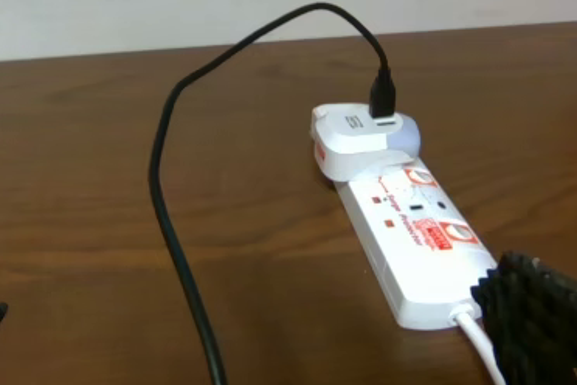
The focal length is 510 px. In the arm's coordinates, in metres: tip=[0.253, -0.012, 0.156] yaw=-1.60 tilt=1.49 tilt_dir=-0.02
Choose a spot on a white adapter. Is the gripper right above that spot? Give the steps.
White adapter: pixel (354, 135)
Spot straight below the gripper: below the image
Offset right in the image: about 0.082 m
Offset up in the image: about 0.233 m
Image right, in the arm's axes = (cos(yaw), sin(yaw)) = (cos(-1.60), sin(-1.60)) = (-0.029, -1.000)
Image up, in the arm's axes = (-sin(yaw), cos(yaw)) = (1.000, -0.029)
Move = offset right * image right + offset up * image up = 0.082 * (-0.029, -1.000) + 0.233 * (1.000, -0.029) = (0.231, -0.089) m
Goal = tip + move = (0.253, -0.012) + (0.231, -0.089) = (0.484, -0.101) m
Distance to move = sqrt(0.231^2 + (-0.089)^2) = 0.248 m
Lined up (within 0.02 m)? 0.248 >= 0.02, so no
